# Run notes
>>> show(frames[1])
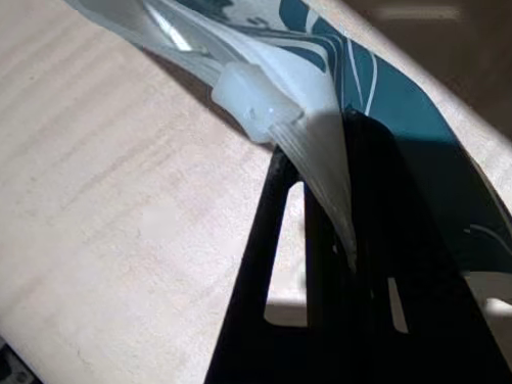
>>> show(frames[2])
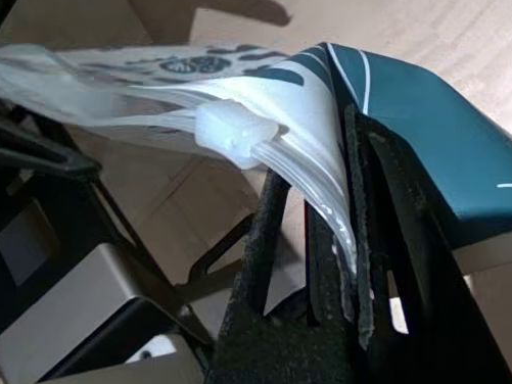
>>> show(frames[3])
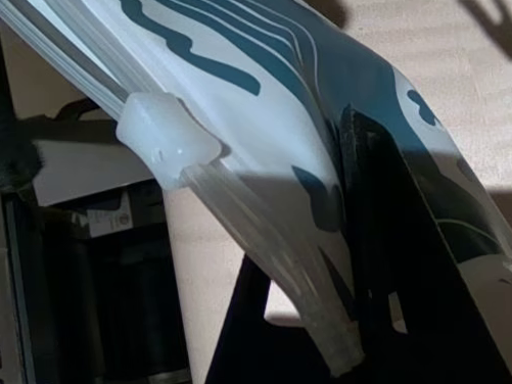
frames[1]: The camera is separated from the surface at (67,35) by 0.283 metres.
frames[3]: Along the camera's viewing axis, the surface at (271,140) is 0.087 metres out.
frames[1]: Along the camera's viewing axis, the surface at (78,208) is 0.276 metres out.
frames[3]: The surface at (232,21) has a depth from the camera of 0.104 metres.
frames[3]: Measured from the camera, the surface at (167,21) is 0.097 metres away.
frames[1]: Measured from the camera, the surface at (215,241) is 0.266 metres away.
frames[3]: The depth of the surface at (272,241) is 0.077 metres.
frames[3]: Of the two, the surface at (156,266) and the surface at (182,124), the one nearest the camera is the surface at (182,124).
